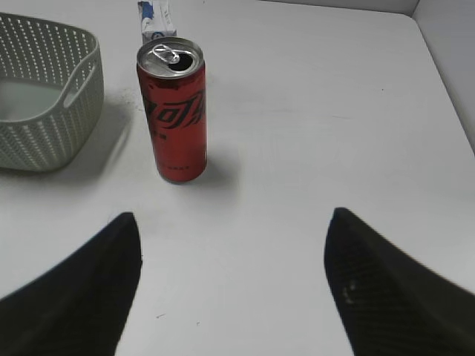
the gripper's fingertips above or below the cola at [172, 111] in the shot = Below.
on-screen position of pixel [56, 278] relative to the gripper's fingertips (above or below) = Below.
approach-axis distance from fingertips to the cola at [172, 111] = 7.4 inches.
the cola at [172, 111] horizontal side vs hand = Left.
